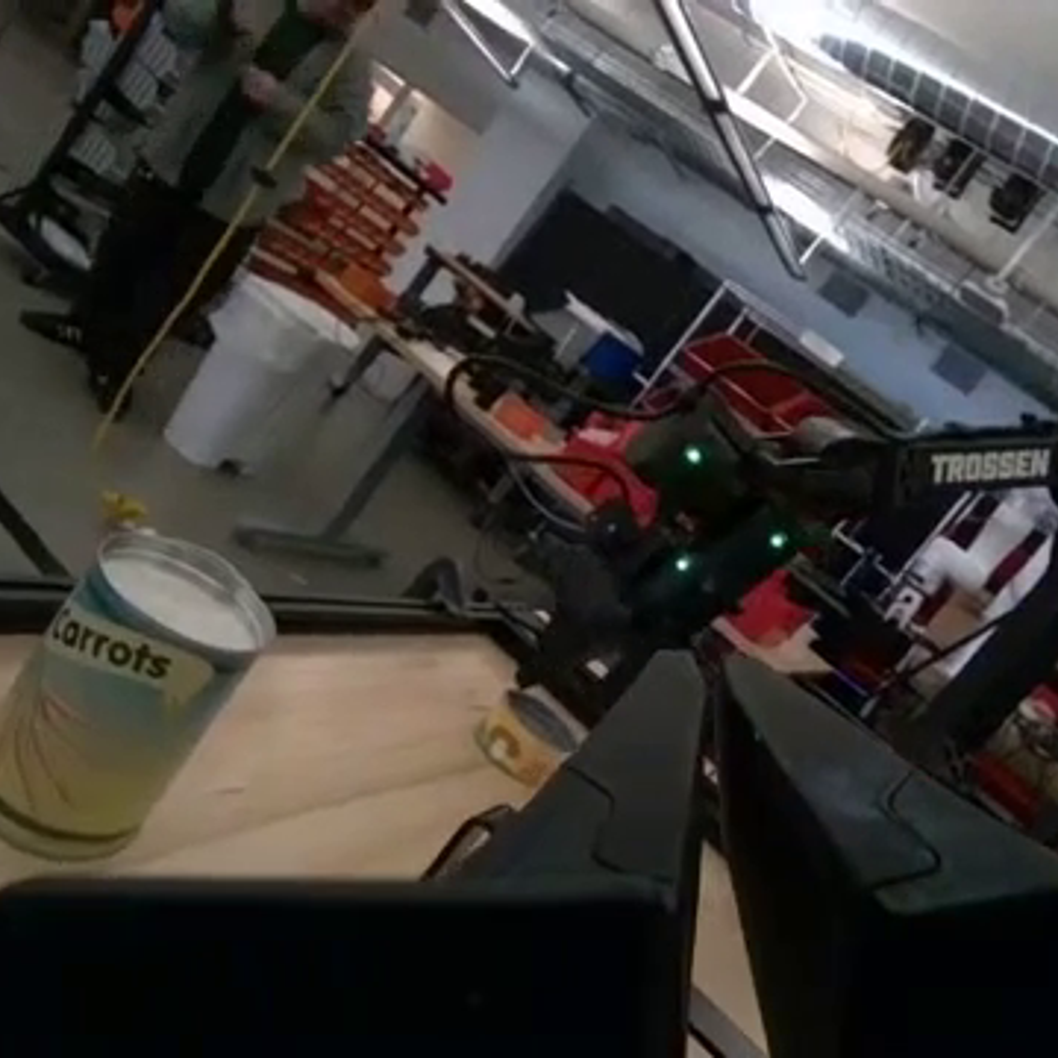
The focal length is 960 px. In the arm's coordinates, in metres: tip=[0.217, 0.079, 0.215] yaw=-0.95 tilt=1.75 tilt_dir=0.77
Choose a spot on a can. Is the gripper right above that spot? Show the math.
Can: pixel (119, 700)
Going straight down, the gripper lands: below the picture
Gap right in the picture ≈ -0.105 m
Gap up in the picture ≈ 0.205 m
Picture right, in the arm's axes = (cos(yaw), sin(yaw)) = (cos(-0.95), sin(-0.95)) = (0.582, -0.813)
Picture up, in the arm's axes = (-sin(yaw), cos(yaw)) = (0.813, 0.582)
Move = gap right · picture right + gap up · picture up = -0.105 · (0.582, -0.813) + 0.205 · (0.813, 0.582) = (0.106, 0.205) m
New position = tip + move = (0.217, 0.079) + (0.106, 0.205) = (0.323, 0.284) m
Length of the move = √(0.106² + 0.205²) = 0.231 m
Lined up (within 0.02 m)? 0.231 ≥ 0.02, so no
